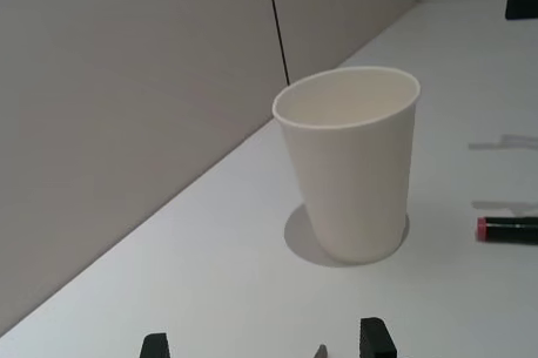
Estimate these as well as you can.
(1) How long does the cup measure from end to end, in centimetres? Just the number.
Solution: 13
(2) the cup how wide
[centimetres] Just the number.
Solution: 7
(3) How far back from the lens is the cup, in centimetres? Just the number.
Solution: 27
